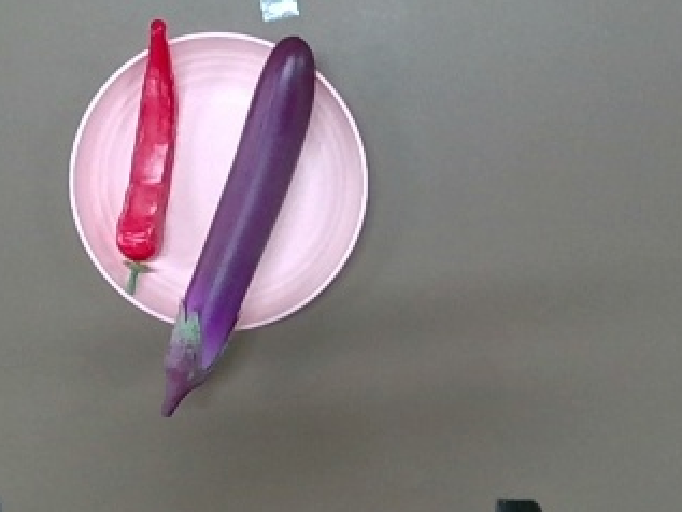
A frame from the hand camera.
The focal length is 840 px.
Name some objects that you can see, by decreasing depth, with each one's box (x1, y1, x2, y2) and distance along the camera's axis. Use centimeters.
pink plate: [69, 32, 368, 329], 56.1 cm
red chili pepper: [116, 19, 176, 295], 54.5 cm
purple eggplant: [161, 37, 316, 415], 52.8 cm

